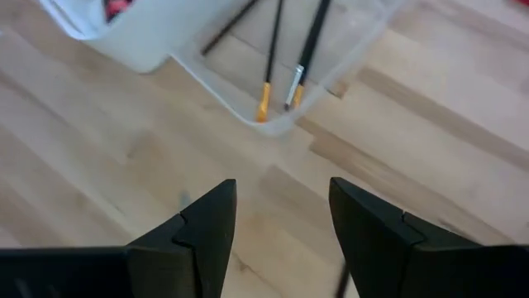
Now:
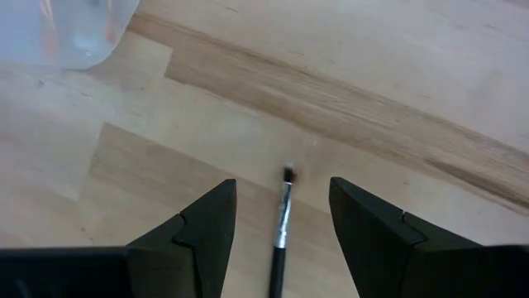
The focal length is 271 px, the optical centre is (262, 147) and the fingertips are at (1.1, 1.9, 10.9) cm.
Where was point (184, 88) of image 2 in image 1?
[317, 156]
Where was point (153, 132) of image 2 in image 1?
[296, 174]
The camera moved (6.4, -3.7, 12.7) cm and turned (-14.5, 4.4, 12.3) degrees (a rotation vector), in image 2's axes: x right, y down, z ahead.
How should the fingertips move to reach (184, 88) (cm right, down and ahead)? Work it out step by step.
Same point in image 1: (317, 156)
Lens distortion: small
Without the rotation = (317, 156) rotated by (14.5, -4.4, -12.3) degrees = (290, 77)
Parallax in x = 290 - 184 = 106 px
Pixels from centre = 290 - 262 = 28 px
Depth = (focal length * move right - pixels from centre * move ahead) / parallax = (271 * 6.4 - 28 * 12.7) / 106 = (1734.4 - 355.6) / 106 = 1378.8 / 106 = 13.0 cm
Right of the camera = (x - centre x) * depth / focal length = (184 - 262) * 13.0 / 271 = -3.7 cm
Down from the camera = (y - centre y) * depth / focal length = (88 - 147) * 13.0 / 271 = -2.8 cm
Offset = (right, down, depth) - fingertips = (-3.7, -2.8, 13.0) - (1.1, 1.9, 10.9) = (-4.8, -4.7, 2.1) cm
Would closing now pinch that exact spot? no
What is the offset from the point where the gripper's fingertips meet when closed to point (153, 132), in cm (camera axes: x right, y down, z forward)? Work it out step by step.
Same point in image 1: (296, 174)
Lens distortion: small
Without the rotation = (296, 174) rotated by (14.5, -4.4, -12.3) degrees = (273, 100)
Parallax in x = 273 - 153 = 120 px
Pixels from centre = 273 - 262 = 11 px
Depth = (focal length * move right - pixels from centre * move ahead) / parallax = (271 * 6.4 - 11 * 12.7) / 120 = (1734.4 - 139.7) / 120 = 1594.7 / 120 = 13.3 cm
Right of the camera = (x - centre x) * depth / focal length = (153 - 262) * 13.3 / 271 = -5.3 cm
Down from the camera = (y - centre y) * depth / focal length = (132 - 147) * 13.3 / 271 = -0.7 cm
Offset = (right, down, depth) - fingertips = (-5.3, -0.7, 13.3) - (1.1, 1.9, 10.9) = (-6.4, -2.6, 2.4) cm
Would closing now pinch that exact spot? no
